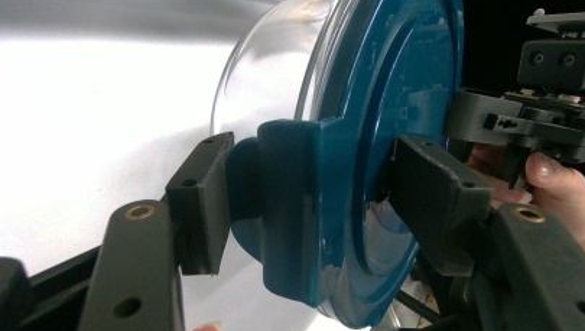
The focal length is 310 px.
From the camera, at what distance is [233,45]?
23.7 cm

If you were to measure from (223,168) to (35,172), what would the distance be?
87 mm

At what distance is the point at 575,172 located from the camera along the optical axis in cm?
20.6

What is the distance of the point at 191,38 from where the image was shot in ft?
0.68

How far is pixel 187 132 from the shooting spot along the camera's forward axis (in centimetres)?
18.4

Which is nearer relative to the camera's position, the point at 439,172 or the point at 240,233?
the point at 439,172

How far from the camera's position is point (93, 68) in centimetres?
15.4

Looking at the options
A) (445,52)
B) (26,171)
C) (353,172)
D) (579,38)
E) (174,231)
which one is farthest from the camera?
(579,38)

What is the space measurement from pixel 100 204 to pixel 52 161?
26 mm

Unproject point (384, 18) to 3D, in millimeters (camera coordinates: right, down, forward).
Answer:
(27, -44, 92)

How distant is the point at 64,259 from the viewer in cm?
12.4

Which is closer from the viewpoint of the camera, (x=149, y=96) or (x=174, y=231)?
(x=174, y=231)

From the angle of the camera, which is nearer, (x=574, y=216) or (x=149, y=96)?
(x=149, y=96)

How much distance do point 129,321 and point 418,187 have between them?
0.08 meters

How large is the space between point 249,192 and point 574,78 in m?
0.23

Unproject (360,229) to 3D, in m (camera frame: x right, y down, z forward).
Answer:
(0.022, 0.021, 0.103)

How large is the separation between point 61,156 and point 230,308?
11.1 cm

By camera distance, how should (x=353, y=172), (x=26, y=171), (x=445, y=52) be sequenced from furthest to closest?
(x=445, y=52) > (x=26, y=171) > (x=353, y=172)

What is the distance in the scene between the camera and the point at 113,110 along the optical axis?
0.511ft

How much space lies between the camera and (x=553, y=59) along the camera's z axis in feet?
0.69

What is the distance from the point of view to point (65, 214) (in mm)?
129

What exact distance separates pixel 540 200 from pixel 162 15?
0.956 feet

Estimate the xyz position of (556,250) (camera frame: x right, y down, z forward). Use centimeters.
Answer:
(5.0, 1.6, 5.8)
